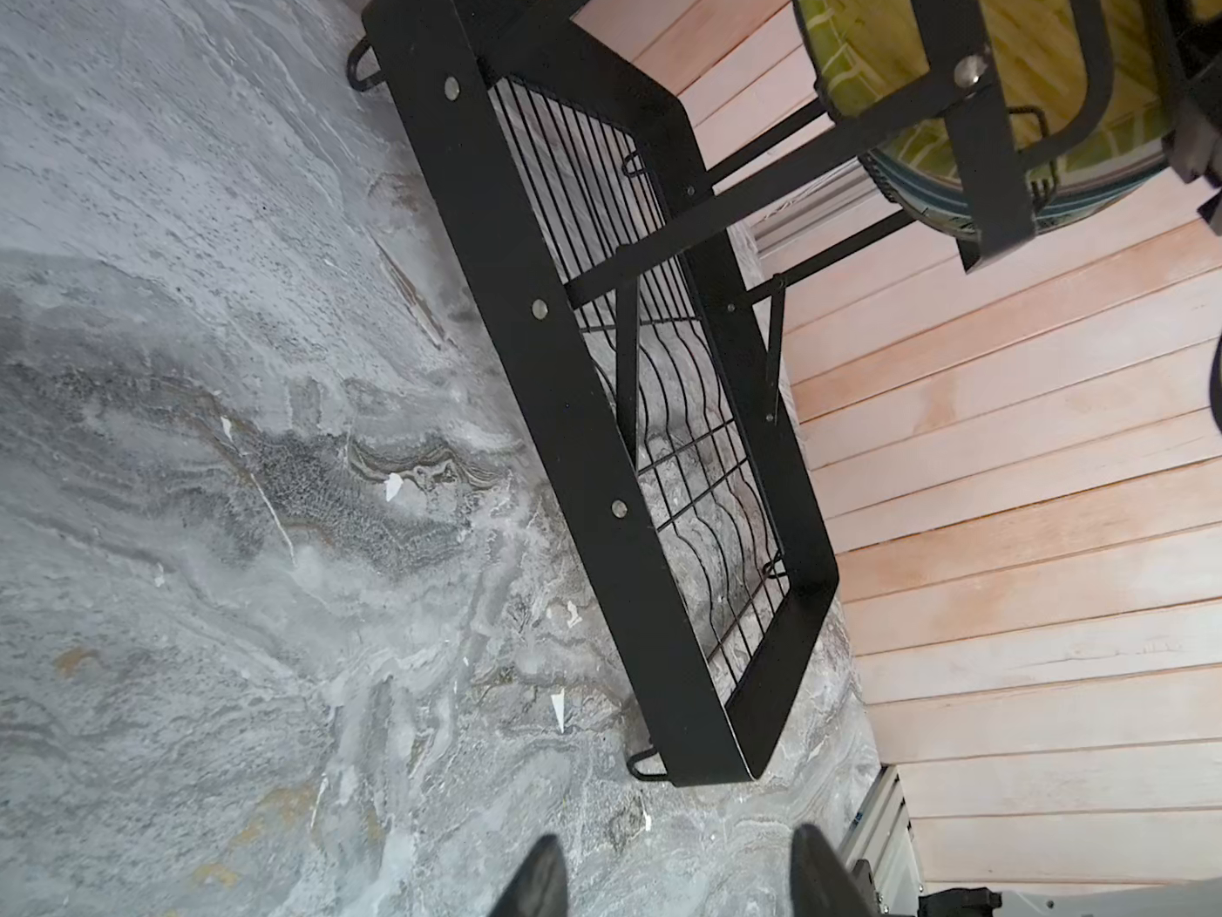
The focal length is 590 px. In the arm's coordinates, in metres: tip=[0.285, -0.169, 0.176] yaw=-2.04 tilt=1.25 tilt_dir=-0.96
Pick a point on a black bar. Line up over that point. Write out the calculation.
Black bar: pixel (931, 93)
Spot straight below the gripper: (223, 881)
Offset right in the image ≈ 0.044 m
Offset up in the image ≈ 0.210 m
Image right, in the arm's axes = (cos(yaw), sin(yaw)) = (cos(-2.04), sin(-2.04)) = (-0.452, -0.892)
Image up, in the arm's axes = (-sin(yaw), cos(yaw)) = (0.892, -0.452)
Move = offset right × image right + offset up × image up = 0.044 × (-0.452, -0.892) + 0.210 × (0.892, -0.452) = (0.167, -0.134) m
Goal = tip + move = (0.285, -0.169) + (0.167, -0.134) = (0.452, -0.303) m
Distance to move = √(0.167² + (-0.134)²) = 0.214 m
Lined up before moving (within 0.02 m)? 0.214 ≥ 0.02, so no
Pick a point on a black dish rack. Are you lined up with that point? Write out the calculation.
Black dish rack: pixel (478, 90)
Spot straight below the gripper: (223, 881)
Offset right in the image ≈ -0.028 m (measured parallel to the ground, though from here the point appears right of the landing spot)
Offset up in the image ≈ 0.278 m
Image right, in the arm's axes = (cos(yaw), sin(yaw)) = (cos(-2.04), sin(-2.04)) = (-0.452, -0.892)
Image up, in the arm's axes = (-sin(yaw), cos(yaw)) = (0.892, -0.452)
Move = offset right × image right + offset up × image up = -0.028 × (-0.452, -0.892) + 0.278 × (0.892, -0.452) = (0.261, -0.101) m
Goal = tip + move = (0.285, -0.169) + (0.261, -0.101) = (0.546, -0.270) m
Distance to move = √(0.261² + (-0.101)²) = 0.280 m
Lined up (within 0.02 m)? 0.280 ≥ 0.02, so no
